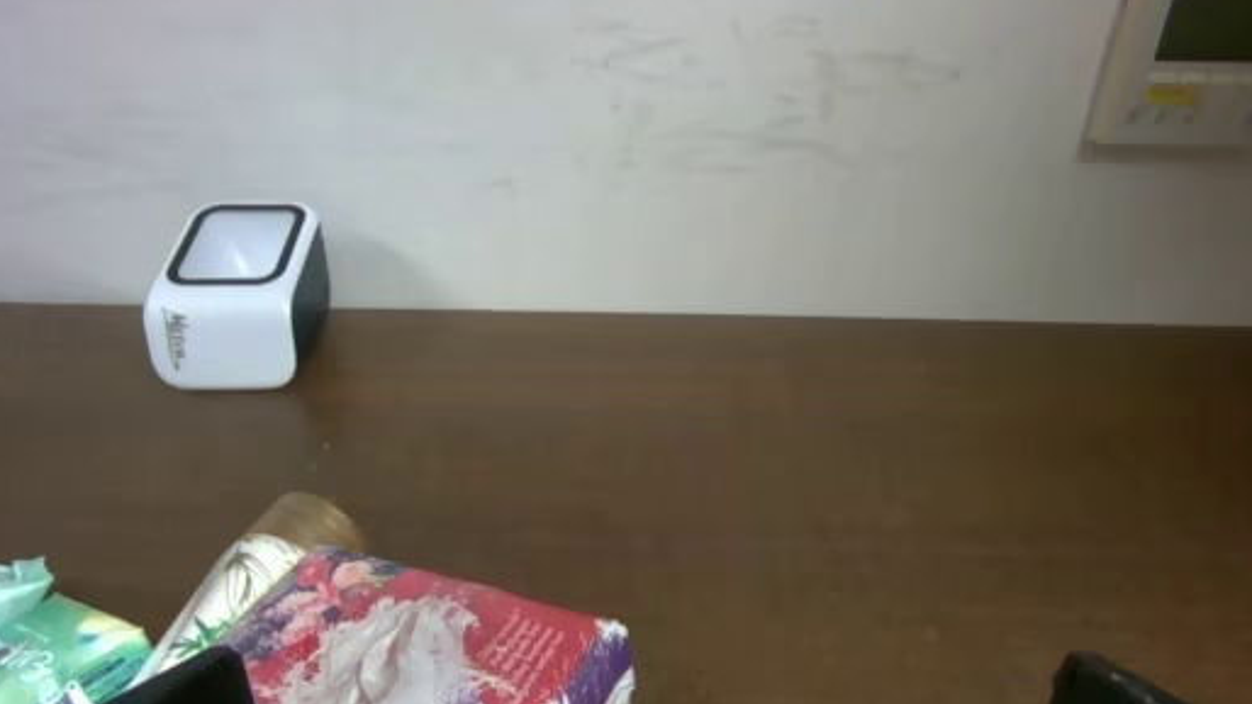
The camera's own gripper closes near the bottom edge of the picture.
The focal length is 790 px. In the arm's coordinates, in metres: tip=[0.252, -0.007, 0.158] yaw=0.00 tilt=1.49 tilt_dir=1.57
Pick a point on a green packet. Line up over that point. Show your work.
Green packet: pixel (59, 658)
Where the gripper would land: below the picture
Offset right in the picture ≈ -0.201 m
Offset up in the picture ≈ 0.128 m
Picture right, in the arm's axes = (cos(yaw), sin(yaw)) = (cos(0.00), sin(0.00)) = (1.000, 0.000)
Picture up, in the arm's axes = (-sin(yaw), cos(yaw)) = (0.000, 1.000)
Move = offset right × picture right + offset up × picture up = -0.201 × (1.000, 0.000) + 0.128 × (0.000, 1.000) = (-0.201, 0.128) m
New position = tip + move = (0.252, -0.007) + (-0.201, 0.128) = (0.051, 0.121) m
Distance to move = √((-0.201)² + 0.128²) = 0.238 m
Lined up to begin with (within 0.02 m)? 0.238 ≥ 0.02, so no
